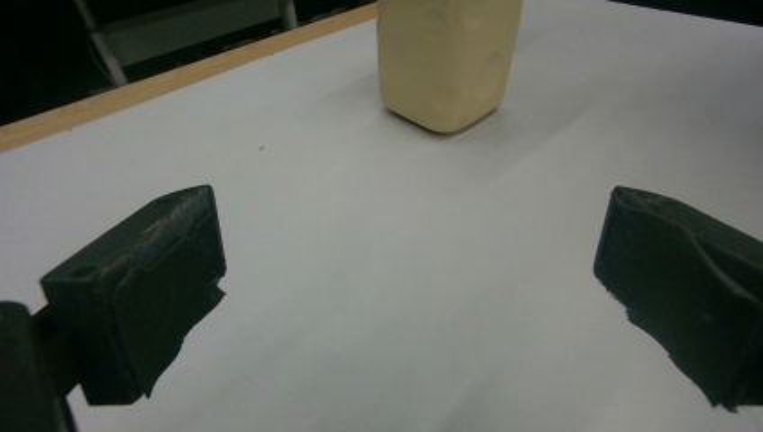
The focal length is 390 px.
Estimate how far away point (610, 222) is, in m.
0.075
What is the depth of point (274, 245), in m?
0.224
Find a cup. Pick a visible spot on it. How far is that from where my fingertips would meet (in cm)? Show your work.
Where the fingertips would meet: pixel (416, 238), depth ≈ 11.2 cm
Cup: pixel (447, 58), depth ≈ 24.9 cm
Ahead = object depth − fingertip depth = 24.9 − 11.2 = 13.7 cm
Right of the fingertips ≈ 3.3 cm
Down from the fingertips ≈ -10.7 cm
Straight-line distance = √(ahead² + right² + down²) = √(13.7² + 3.3² + (-10.7)²) = 17.7 cm
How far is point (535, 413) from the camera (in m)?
0.156
